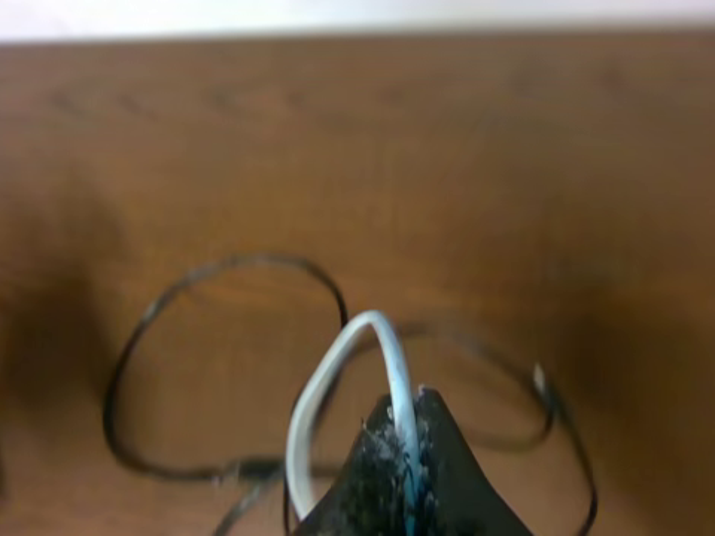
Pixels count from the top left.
[request] Compare the depth of the surface at (158, 218) and the surface at (322, 438). Which is farther?
[reply] The surface at (158, 218)
[request] Compared with the surface at (167, 183), is the surface at (712, 186) closer to the camera? (Y/N)
[reply] Y
[request] Let me know the depth of the surface at (72, 429). Round it.
[reply] Approximately 40cm
[request] Give me the range from the camera to the surface at (620, 137). Round it.
[reply] Approximately 44cm
[request] Between the surface at (72, 429) and the surface at (322, 438), what's the distance? Round it.
[reply] Approximately 21cm
[request] distance from the surface at (712, 186) to the surface at (620, 137)? Round it.
[reply] Approximately 9cm
[request] Give the depth of the surface at (608, 137) relative to the camera. Round it.
[reply] Approximately 44cm
